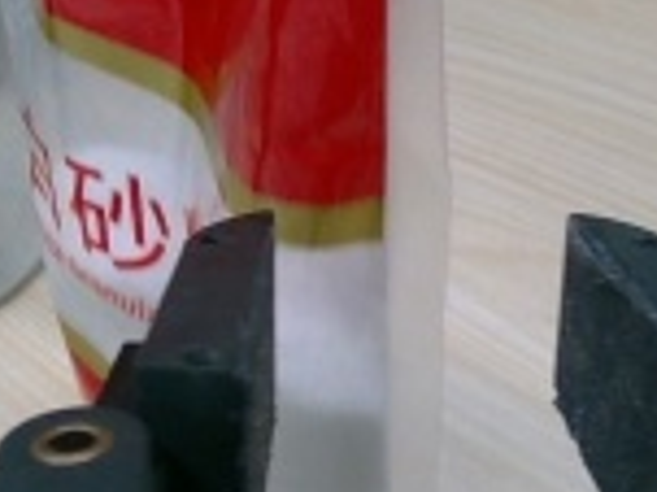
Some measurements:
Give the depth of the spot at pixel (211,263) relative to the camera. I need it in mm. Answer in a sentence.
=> The range from the camera to the spot at pixel (211,263) is 93 mm.
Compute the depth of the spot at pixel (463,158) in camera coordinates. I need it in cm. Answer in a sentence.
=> From where the picture was taken, the spot at pixel (463,158) is about 35 cm away.
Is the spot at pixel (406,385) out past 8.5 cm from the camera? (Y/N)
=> Y
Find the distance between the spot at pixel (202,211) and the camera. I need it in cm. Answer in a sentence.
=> The spot at pixel (202,211) lies at roughly 15 cm from the camera.
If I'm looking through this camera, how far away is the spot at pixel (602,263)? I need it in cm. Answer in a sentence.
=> From the lens, the spot at pixel (602,263) is about 9 cm away.
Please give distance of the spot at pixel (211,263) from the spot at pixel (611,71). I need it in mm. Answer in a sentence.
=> The distance from the spot at pixel (211,263) to the spot at pixel (611,71) is 328 mm.
